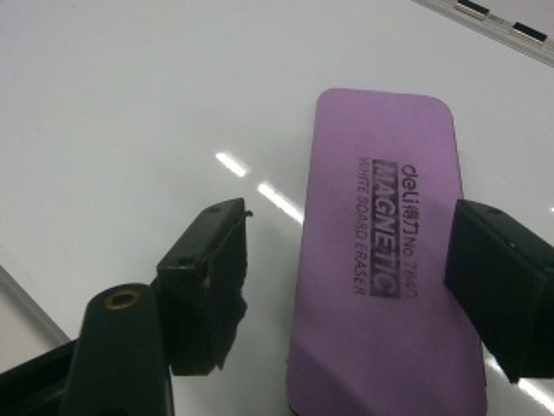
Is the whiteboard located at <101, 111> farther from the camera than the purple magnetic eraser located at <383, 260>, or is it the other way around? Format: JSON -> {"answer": "whiteboard"}
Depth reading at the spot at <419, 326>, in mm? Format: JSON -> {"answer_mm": 82}
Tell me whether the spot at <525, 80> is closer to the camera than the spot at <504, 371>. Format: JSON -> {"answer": false}
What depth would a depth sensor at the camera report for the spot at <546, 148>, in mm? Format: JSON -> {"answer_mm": 157}
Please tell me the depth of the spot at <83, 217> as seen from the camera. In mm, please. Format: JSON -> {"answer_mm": 152}
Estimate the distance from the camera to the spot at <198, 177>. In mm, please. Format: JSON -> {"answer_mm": 158}
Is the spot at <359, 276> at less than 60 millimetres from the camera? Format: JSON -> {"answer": false}
